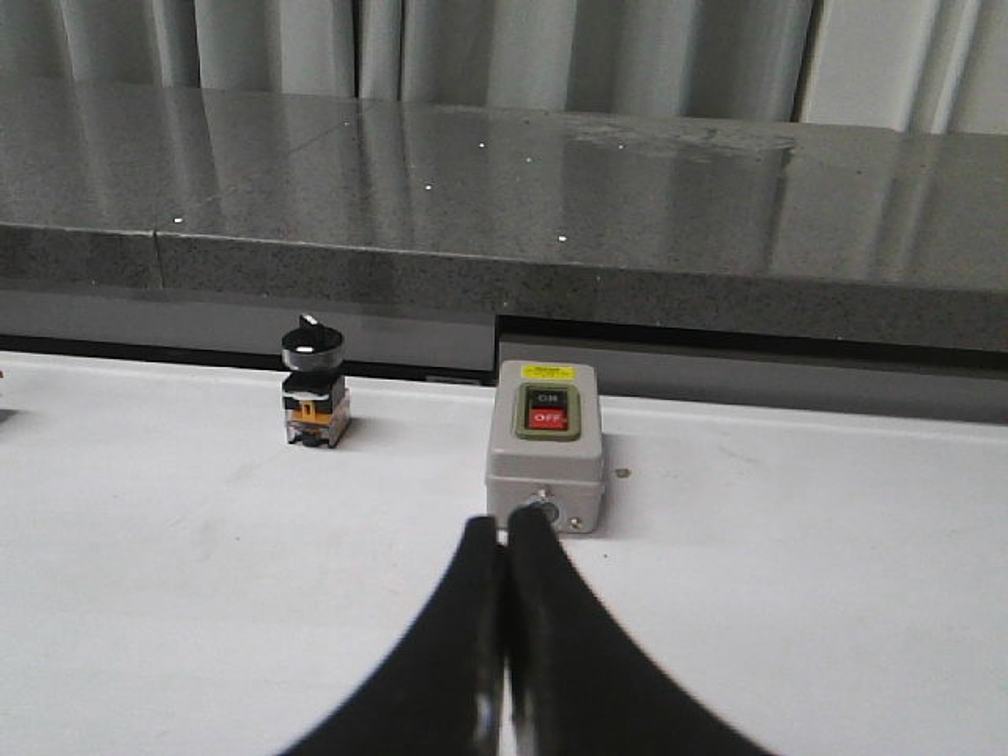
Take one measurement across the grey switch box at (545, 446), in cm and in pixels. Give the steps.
Physical size ≈ 5.8 cm
Endpoints: (488, 443), (606, 451)
Apparent size = √((606 − 488)² + (451 − 443)²) = 118 px
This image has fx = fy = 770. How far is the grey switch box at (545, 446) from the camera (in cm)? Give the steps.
Distance from the camera = focal length × physical size / apparent size = 770 × 5.8 / 118 = 37.8 cm
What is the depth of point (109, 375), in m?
0.53
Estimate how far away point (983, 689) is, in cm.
32.4
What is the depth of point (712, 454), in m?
0.47
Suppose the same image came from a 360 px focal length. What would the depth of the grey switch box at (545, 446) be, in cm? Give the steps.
Distance from the camera = focal length × physical size / apparent size = 360 × 5.8 / 118 = 17.7 cm
